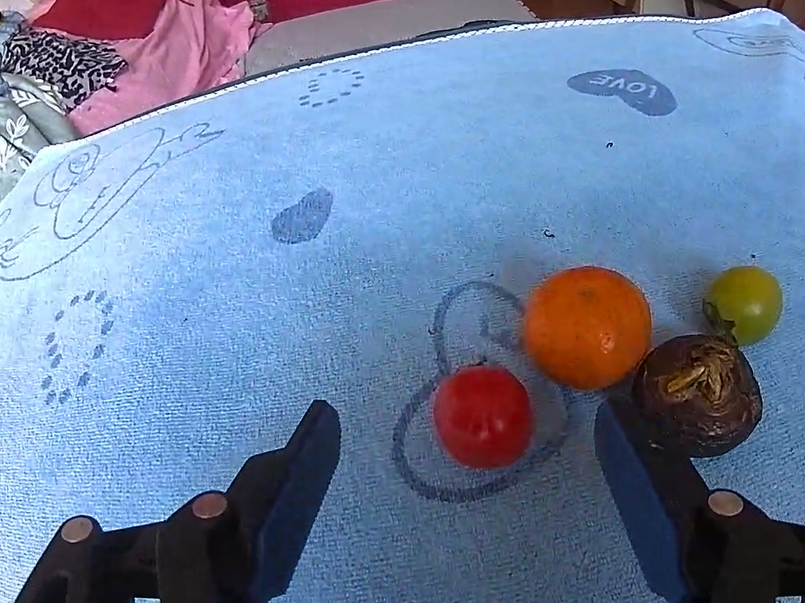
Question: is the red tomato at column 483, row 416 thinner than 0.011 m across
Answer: nope

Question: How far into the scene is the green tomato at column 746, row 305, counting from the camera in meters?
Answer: about 0.144 m

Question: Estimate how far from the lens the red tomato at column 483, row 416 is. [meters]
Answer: about 0.125 m

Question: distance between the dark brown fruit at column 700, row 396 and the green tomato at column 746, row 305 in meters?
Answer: about 0.042 m

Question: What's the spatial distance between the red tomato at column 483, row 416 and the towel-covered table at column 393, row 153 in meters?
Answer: about 0.171 m

